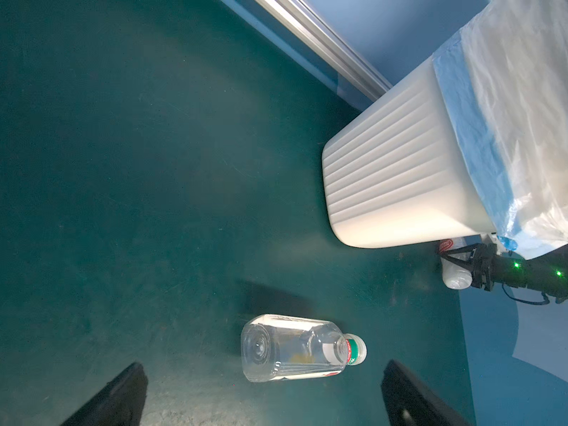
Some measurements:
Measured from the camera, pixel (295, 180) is 40.4 cm away.
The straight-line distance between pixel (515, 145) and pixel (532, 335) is 64.5 cm.
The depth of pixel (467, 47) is 27.5 cm.
